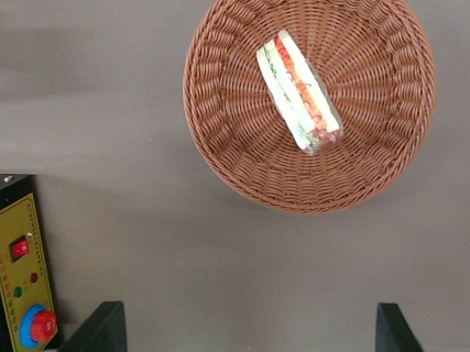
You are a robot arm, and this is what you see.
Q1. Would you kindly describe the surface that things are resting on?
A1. Things are resting on a plain, smooth grey surface.

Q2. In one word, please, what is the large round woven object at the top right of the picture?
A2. Basket

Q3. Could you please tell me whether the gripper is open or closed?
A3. It is open.

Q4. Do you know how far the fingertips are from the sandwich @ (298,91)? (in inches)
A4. 12.9 inches

